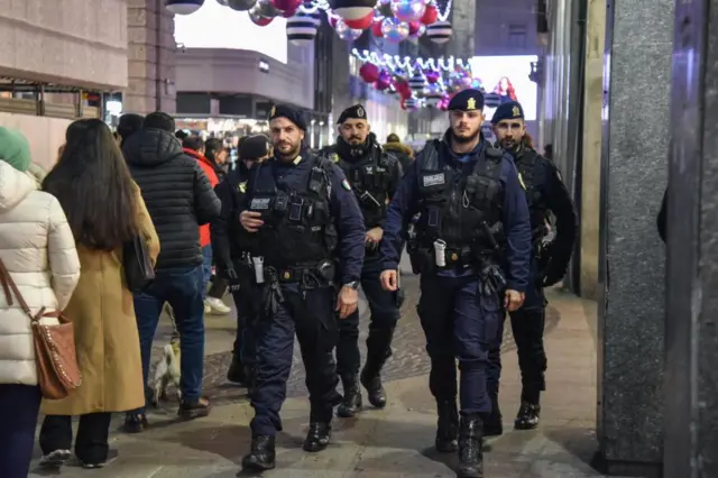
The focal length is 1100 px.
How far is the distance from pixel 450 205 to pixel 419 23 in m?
15.8

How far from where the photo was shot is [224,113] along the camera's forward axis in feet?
102

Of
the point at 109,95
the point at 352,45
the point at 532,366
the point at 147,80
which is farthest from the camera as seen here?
the point at 352,45

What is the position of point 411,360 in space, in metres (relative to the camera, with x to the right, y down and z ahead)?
(0.44, 1.02, 9.23)

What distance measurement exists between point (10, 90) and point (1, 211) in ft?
28.8

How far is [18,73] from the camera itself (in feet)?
39.9

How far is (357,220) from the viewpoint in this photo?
611 centimetres

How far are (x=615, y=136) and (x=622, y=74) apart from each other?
0.99 feet

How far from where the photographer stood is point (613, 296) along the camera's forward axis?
18.0 ft

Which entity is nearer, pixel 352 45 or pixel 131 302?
pixel 131 302

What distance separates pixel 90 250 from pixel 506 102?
9.15 feet

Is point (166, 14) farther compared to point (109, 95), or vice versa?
point (166, 14)

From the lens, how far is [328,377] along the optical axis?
6.17 m

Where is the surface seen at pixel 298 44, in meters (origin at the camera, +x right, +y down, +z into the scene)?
(-1.04, -3.37, 19.08)

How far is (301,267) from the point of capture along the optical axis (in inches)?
234

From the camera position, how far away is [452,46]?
57.2 metres

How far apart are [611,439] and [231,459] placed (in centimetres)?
206

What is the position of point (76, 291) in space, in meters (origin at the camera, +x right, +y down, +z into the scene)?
(-1.44, 0.27, 5.62)

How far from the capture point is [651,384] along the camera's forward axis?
5.50m

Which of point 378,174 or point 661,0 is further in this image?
point 378,174

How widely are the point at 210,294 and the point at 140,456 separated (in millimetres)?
5932

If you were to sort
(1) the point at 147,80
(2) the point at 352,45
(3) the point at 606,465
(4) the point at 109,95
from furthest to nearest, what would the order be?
(2) the point at 352,45 > (1) the point at 147,80 > (4) the point at 109,95 > (3) the point at 606,465

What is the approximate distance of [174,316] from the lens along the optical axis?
7.09 meters
